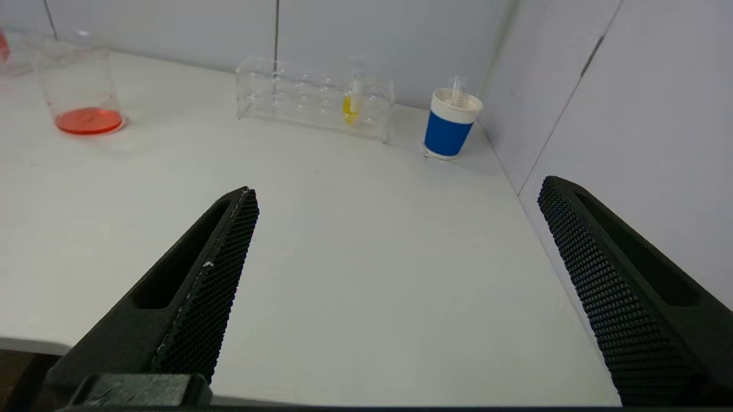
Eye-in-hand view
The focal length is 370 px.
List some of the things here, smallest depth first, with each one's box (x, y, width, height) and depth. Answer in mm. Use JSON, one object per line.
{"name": "clear plastic beaker", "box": [26, 31, 98, 104], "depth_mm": 419}
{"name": "blue and white cup", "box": [424, 88, 59, 72], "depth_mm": 550}
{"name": "clear test tube", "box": [450, 76, 18, 32], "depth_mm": 563}
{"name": "clear test tube rack", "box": [236, 56, 159, 87], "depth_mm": 633}

